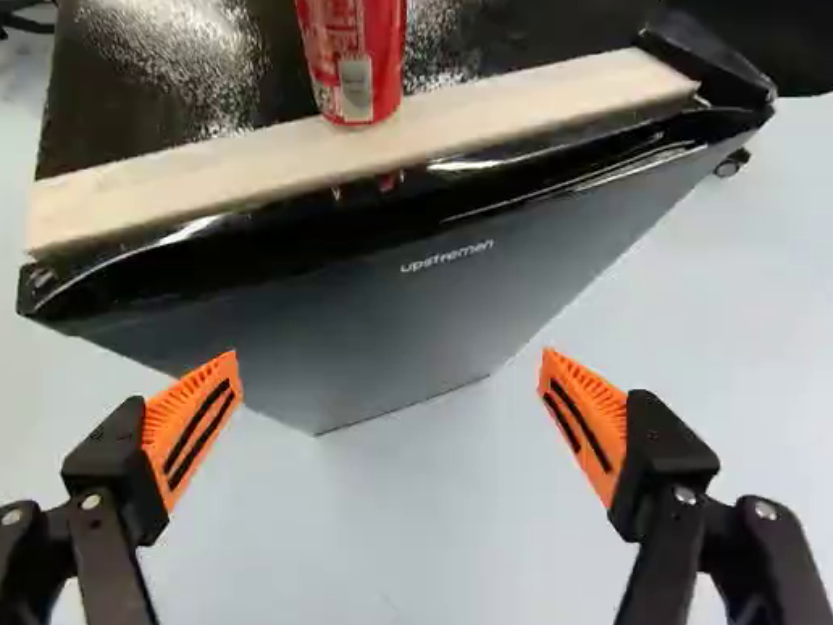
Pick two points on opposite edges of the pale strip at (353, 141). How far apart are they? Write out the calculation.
True size: about 41.4 cm
Opposite edges: (29, 220), (666, 66)
Size in the image = sqrt((666 - 29)^2 + (220 - 66)^2) = 655 px
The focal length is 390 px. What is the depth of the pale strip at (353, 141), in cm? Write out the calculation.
Distance from the camera = focal length * true size / size in the image = 390 * 41.4 / 655 = 24.7 cm
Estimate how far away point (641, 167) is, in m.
0.255
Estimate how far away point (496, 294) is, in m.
0.391
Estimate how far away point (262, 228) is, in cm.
21.4
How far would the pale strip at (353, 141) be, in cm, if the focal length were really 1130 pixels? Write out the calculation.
Distance from the camera = focal length * true size / size in the image = 1130 * 41.4 / 655 = 71.4 cm
